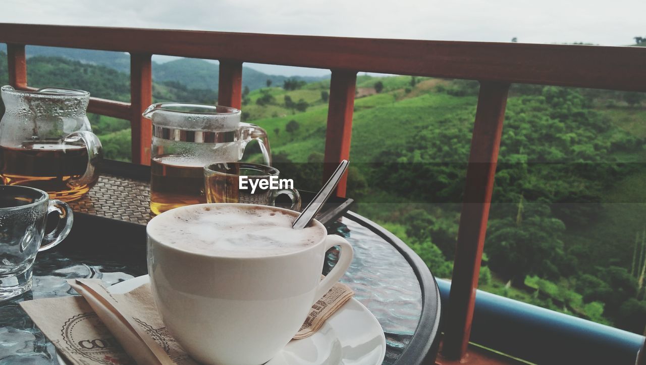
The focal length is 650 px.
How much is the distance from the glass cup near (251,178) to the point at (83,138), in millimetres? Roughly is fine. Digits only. 181
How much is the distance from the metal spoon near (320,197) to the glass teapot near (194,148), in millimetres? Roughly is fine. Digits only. 219
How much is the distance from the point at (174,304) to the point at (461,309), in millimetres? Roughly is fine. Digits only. 477
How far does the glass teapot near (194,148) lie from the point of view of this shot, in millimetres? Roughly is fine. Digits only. 626
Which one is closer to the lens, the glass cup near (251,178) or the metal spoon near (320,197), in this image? metal spoon
